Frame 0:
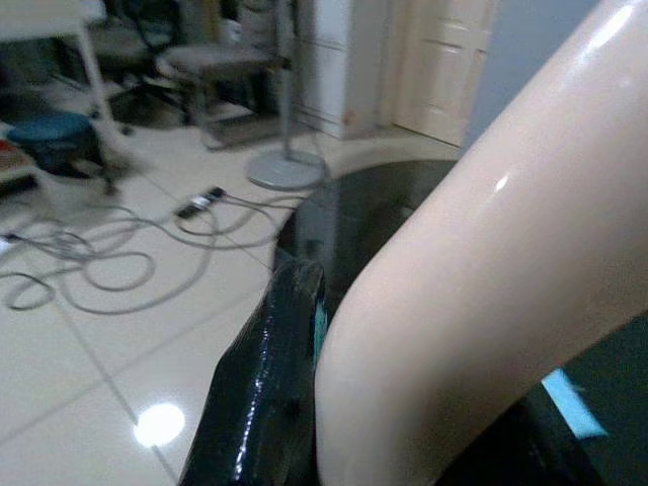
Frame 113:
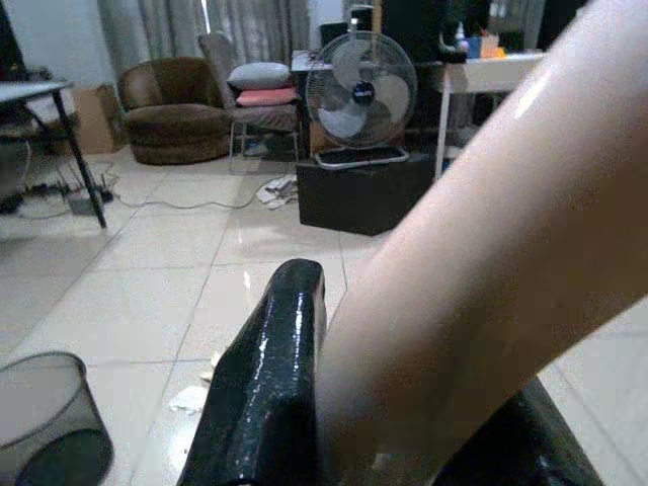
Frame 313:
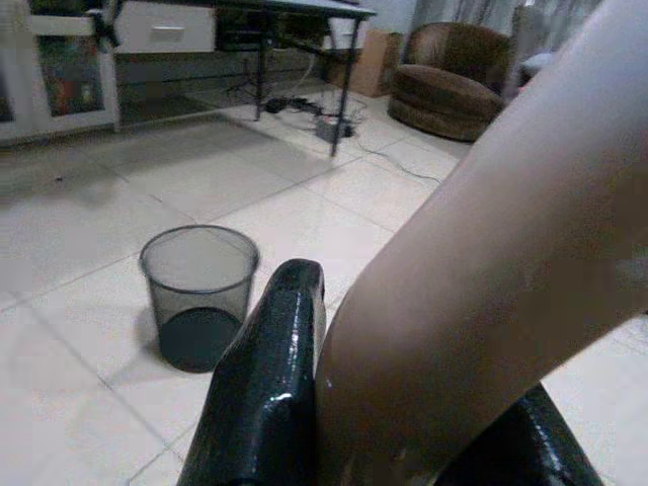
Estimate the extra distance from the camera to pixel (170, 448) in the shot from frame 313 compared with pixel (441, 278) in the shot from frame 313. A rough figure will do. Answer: 663 millimeters.
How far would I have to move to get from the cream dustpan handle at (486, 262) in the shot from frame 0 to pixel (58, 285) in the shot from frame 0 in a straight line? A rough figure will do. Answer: Approximately 1302 millimeters.
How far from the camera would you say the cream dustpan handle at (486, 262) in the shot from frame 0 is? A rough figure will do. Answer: I'd say 69 millimeters.
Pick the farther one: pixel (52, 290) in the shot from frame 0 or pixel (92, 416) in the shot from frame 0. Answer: Probably pixel (52, 290) in the shot from frame 0.
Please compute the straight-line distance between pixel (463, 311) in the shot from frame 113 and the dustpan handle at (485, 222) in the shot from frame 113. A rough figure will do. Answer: Close to 16 millimeters.
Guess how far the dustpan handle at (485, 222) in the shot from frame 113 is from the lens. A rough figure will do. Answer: Depth: 69 millimeters.
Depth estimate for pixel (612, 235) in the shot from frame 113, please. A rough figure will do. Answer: Maybe 60 millimeters.
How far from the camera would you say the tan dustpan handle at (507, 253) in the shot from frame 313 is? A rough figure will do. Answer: About 61 millimeters from the camera.
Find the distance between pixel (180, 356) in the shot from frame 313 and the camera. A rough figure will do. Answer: 818 millimeters.
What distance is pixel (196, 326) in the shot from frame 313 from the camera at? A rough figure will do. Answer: 783 millimeters from the camera.
